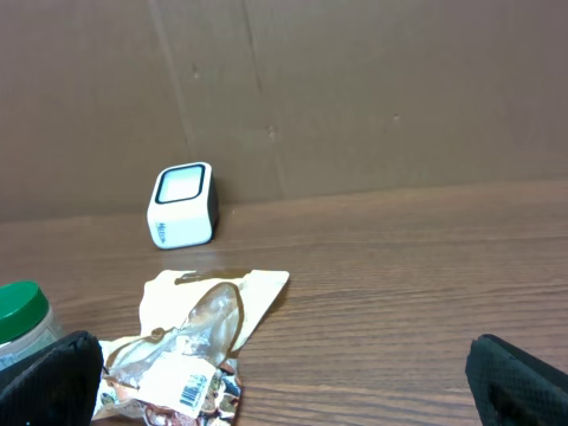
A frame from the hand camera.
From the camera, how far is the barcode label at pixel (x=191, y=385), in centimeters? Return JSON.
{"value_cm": 28.8}
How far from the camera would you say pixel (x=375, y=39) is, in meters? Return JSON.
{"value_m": 0.527}
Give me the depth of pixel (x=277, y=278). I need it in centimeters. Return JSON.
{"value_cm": 42.1}
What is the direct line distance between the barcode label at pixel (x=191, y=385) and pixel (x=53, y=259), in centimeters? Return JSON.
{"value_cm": 44.3}
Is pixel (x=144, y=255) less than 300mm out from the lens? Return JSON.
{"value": false}
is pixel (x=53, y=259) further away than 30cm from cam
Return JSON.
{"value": true}
